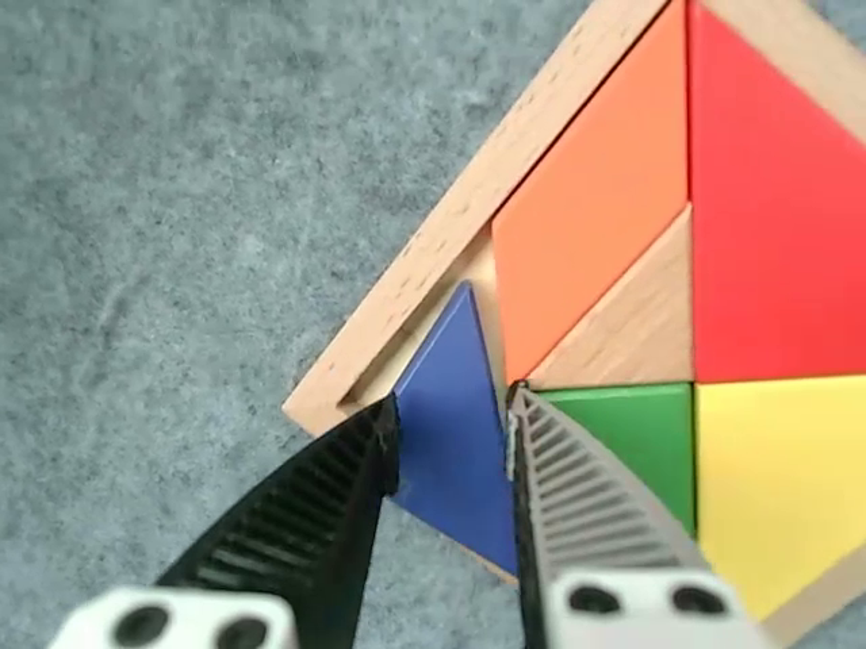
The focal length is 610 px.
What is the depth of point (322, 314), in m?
0.137
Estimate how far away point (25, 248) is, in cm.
14.1
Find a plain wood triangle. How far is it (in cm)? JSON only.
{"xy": [632, 338], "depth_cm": 11.9}
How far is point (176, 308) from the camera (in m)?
0.141
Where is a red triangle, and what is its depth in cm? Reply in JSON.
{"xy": [777, 169], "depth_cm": 10.7}
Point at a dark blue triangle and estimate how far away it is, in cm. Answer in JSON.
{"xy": [455, 486], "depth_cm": 13.1}
